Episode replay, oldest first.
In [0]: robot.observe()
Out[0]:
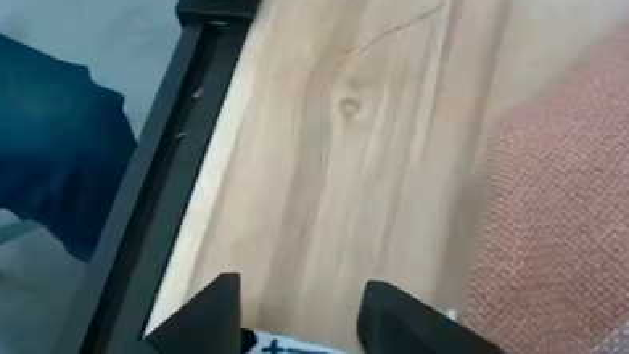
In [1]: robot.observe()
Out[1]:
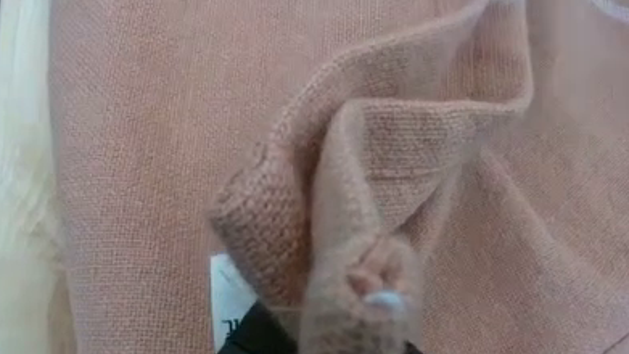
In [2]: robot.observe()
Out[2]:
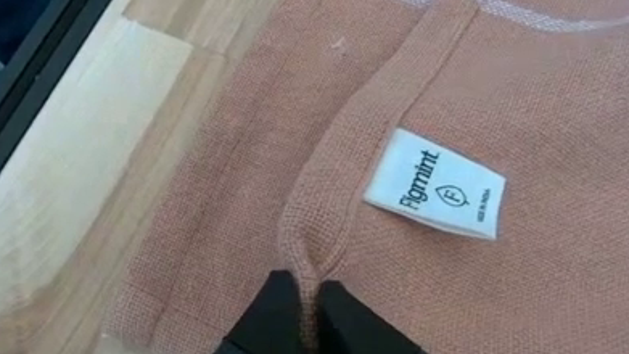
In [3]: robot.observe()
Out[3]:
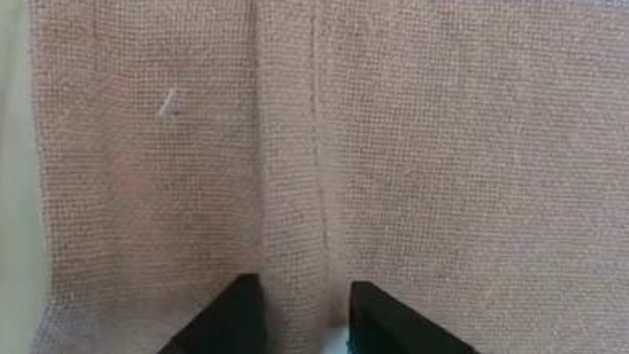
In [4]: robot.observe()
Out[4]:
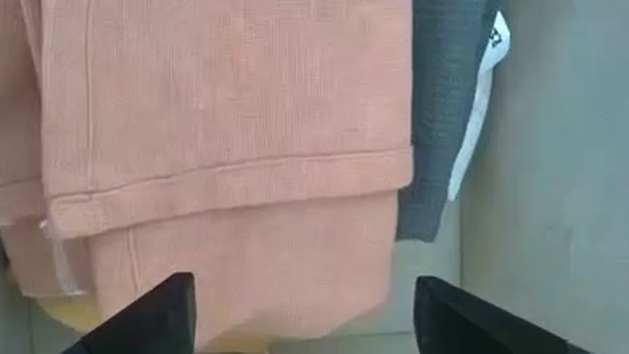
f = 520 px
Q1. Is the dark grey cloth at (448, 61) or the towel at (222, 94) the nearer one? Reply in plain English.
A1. Of the towel at (222, 94) and the dark grey cloth at (448, 61), the one nearer the lens is the towel.

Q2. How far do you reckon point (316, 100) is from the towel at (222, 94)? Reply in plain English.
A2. Between point (316, 100) and the towel at (222, 94), the distance is 3.5 centimeters.

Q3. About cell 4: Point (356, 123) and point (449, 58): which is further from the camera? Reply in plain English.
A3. Checking point (356, 123) against point (449, 58), the farther from the camera turns out to be point (449, 58).

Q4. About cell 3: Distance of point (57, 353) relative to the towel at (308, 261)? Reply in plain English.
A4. Going straight from the towel at (308, 261) to point (57, 353) covers 5.7 centimeters.

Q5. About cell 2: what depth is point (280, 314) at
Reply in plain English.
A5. In camera coordinates, point (280, 314) has a depth of 8.4 centimeters.

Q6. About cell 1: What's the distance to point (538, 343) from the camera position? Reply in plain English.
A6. The z-distance from the camera to point (538, 343) is 15.1 centimeters.

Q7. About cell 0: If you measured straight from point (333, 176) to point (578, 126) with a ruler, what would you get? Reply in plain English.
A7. Point (333, 176) and point (578, 126) are 5.4 centimeters apart.

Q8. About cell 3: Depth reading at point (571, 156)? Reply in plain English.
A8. The camera sees point (571, 156) at a depth of 12.5 centimeters.

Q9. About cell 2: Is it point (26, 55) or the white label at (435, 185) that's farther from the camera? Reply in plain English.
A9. Seen from the camera, of point (26, 55) and the white label at (435, 185) the further one is point (26, 55).

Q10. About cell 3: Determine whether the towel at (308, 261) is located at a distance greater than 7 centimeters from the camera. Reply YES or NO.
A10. YES.

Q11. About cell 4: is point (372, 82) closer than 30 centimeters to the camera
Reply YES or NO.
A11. YES.

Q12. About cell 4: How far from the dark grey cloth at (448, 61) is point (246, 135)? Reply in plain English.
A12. distance from point (246, 135) to the dark grey cloth at (448, 61) is roughly 9.7 centimeters

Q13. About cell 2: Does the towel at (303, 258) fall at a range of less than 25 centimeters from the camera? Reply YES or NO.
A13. YES.

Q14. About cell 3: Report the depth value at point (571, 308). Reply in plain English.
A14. Looking through the camera, point (571, 308) is about 12.7 centimeters away.

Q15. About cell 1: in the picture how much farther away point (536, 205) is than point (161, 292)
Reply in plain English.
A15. Along the optical axis, point (536, 205) is offset behind point (161, 292) by 3.8 centimeters.

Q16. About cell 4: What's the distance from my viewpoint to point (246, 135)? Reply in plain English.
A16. Relative to the camera, point (246, 135) sits at a depth of 19.4 centimeters.

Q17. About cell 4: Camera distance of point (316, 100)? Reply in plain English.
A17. From where the picture was taken, point (316, 100) is about 19.6 centimeters away.

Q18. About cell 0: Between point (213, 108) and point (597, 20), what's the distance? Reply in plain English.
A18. Taking depth into account, point (213, 108) and point (597, 20) are 9.9 centimeters apart.

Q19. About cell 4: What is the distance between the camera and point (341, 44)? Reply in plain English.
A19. Point (341, 44) appears at a camera distance of 19.4 centimeters.

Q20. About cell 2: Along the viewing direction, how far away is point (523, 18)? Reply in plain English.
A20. Looking through the camera, point (523, 18) is about 17.6 centimeters away.

